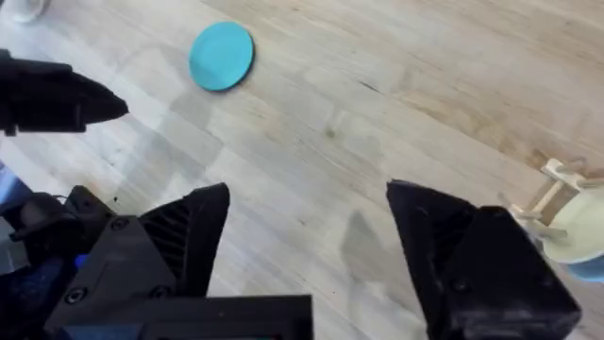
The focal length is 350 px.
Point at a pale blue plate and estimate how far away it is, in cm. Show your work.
Position in the image: (221, 57)
Opposite edges: (196, 81), (246, 31)
Apparent span = √((246 - 196)² + (81 - 31)²) = 71 px
True span ≈ 11.5 cm
Depth = focal length · true span / apparent span = 350 · 11.5 / 71 = 56.7 cm
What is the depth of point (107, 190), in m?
0.59
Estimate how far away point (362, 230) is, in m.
0.46
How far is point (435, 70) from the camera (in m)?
0.46
